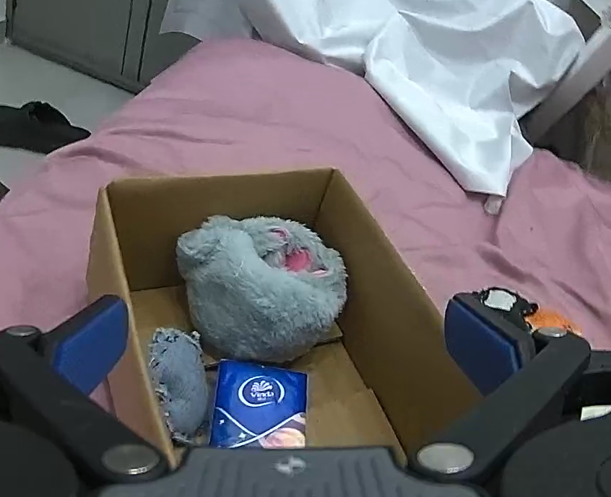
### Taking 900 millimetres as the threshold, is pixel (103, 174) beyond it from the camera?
No

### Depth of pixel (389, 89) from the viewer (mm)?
623 millimetres

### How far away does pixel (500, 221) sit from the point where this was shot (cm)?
50.5 centimetres

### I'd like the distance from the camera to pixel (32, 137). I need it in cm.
105.1 centimetres

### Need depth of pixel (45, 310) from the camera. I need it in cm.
31.0 centimetres

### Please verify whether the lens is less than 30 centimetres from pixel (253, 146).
No

